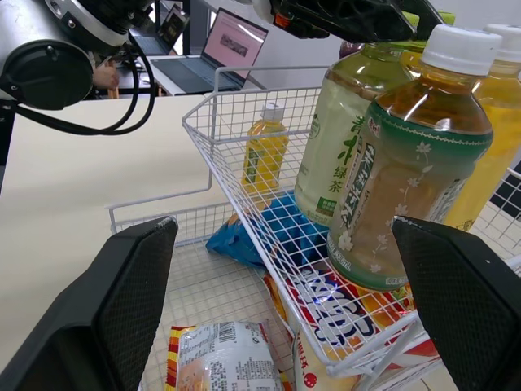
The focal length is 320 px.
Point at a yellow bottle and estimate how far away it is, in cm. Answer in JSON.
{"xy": [264, 151], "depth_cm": 41.6}
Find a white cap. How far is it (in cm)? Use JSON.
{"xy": [461, 50], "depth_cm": 13.0}
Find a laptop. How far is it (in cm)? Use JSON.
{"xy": [236, 40], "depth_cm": 115.1}
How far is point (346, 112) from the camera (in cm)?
19.7
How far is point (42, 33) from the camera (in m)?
0.226
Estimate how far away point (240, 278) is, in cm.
36.7
